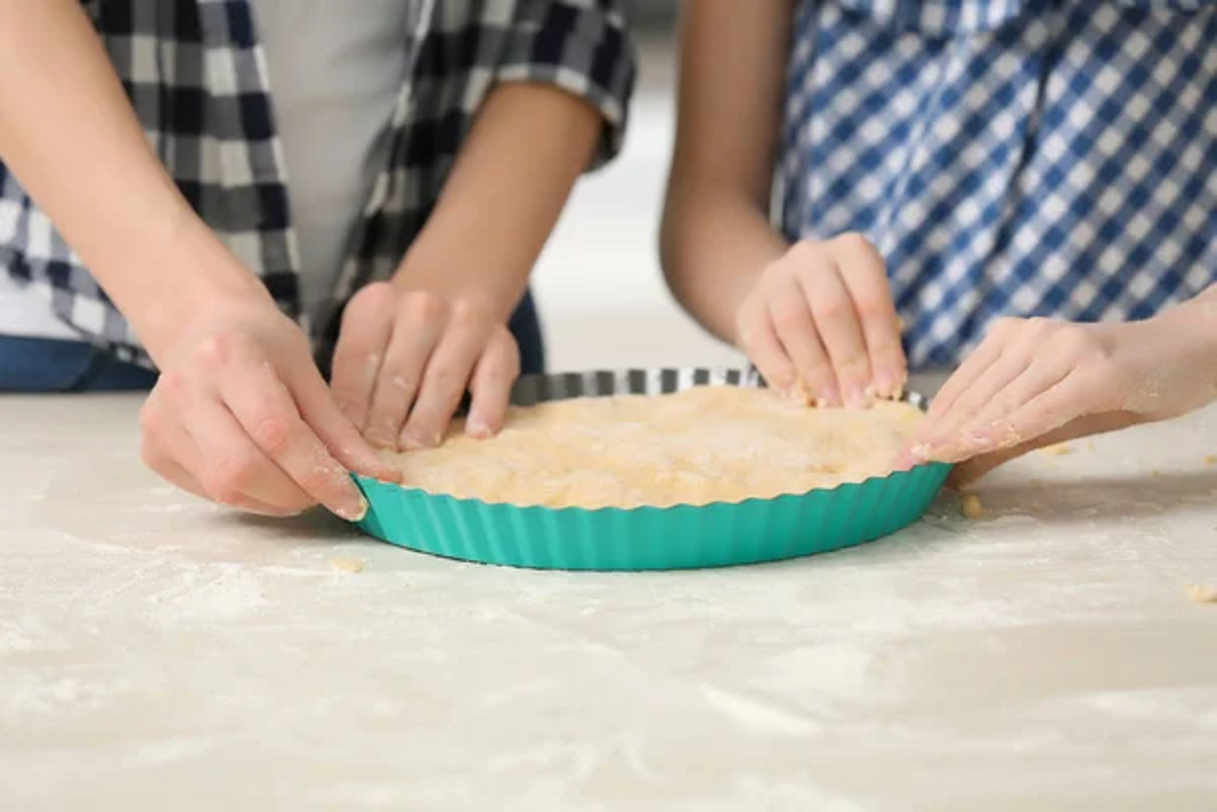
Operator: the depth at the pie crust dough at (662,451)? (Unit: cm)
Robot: 100.1 cm
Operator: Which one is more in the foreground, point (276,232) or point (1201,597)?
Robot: Point (1201,597)
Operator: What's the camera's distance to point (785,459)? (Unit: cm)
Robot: 99.4 cm
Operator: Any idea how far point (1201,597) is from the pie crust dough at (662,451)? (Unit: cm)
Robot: 23.9 cm
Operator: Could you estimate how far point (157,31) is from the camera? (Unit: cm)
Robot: 114.2 cm
